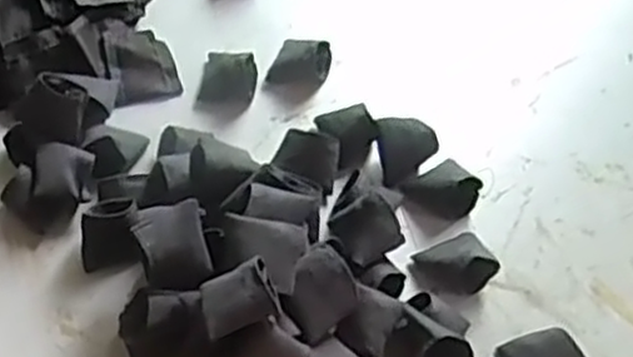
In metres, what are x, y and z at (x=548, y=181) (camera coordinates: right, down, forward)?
(0.148, 0.003, 0.580)

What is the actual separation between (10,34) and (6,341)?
20.7 centimetres

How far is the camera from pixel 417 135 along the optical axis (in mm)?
551

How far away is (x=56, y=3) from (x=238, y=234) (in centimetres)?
23.9

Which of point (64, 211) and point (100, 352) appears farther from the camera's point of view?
point (64, 211)

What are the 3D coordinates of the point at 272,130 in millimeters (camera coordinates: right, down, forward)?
(-31, -32, 568)

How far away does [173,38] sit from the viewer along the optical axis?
1.985 ft

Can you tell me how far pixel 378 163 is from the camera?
1.801 feet

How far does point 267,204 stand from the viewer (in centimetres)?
43.2

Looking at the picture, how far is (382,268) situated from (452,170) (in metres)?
0.092

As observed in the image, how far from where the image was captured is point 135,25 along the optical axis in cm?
59.7

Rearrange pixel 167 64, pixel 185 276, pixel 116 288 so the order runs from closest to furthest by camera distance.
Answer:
pixel 185 276 < pixel 116 288 < pixel 167 64

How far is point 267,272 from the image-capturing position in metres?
0.397

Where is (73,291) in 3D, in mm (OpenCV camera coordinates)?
(-142, 65, 464)

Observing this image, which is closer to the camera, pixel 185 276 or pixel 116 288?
pixel 185 276

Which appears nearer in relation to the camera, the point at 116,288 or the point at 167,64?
the point at 116,288

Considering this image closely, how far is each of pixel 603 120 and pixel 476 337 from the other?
0.674ft

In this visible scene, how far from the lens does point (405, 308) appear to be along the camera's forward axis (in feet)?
1.534

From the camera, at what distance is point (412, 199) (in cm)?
54.3

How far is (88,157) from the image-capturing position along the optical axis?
1.616ft

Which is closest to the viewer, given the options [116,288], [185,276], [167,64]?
[185,276]

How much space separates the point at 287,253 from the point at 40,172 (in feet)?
0.542

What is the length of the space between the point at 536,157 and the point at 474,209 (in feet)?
0.226
